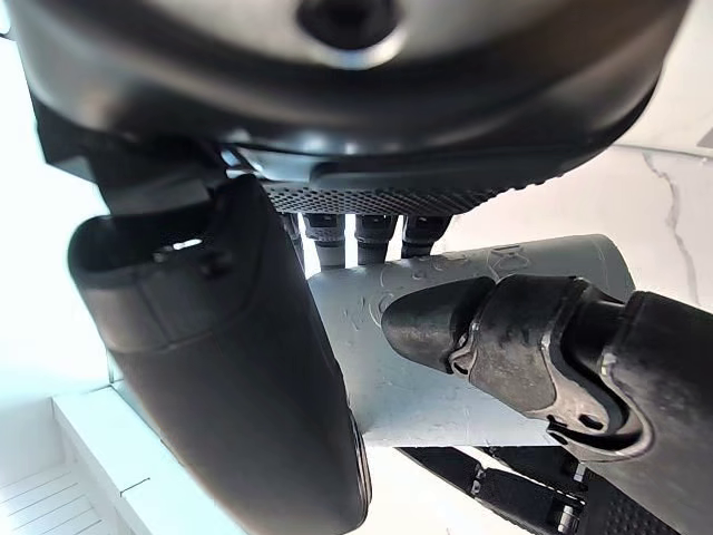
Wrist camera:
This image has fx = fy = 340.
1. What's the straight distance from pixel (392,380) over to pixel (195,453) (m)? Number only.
0.057
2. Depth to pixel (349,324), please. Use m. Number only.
0.114
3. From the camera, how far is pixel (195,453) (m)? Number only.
0.066
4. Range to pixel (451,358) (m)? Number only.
0.076
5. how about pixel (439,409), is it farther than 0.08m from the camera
yes
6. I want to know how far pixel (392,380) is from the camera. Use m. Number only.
0.104
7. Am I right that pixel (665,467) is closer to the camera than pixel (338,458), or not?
yes
